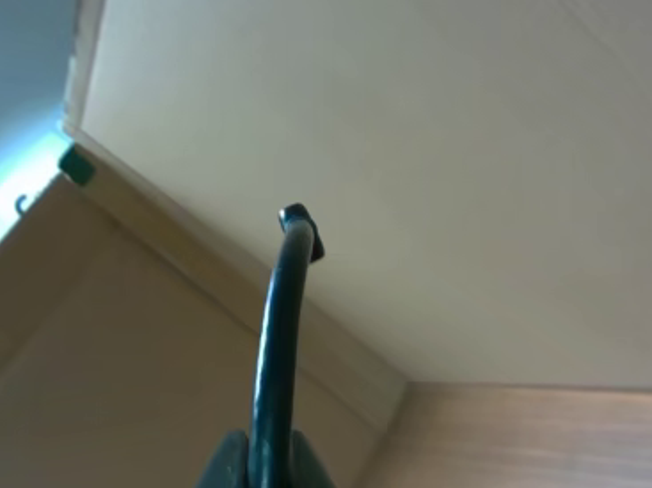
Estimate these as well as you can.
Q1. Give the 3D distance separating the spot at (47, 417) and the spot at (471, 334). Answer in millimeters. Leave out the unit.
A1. 660

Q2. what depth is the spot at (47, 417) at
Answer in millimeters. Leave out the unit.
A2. 869

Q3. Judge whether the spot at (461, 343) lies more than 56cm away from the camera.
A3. Yes.

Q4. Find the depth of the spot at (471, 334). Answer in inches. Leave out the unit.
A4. 32.1

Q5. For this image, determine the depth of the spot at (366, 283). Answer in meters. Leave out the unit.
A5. 0.856

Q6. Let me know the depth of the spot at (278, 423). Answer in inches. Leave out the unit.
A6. 3.2

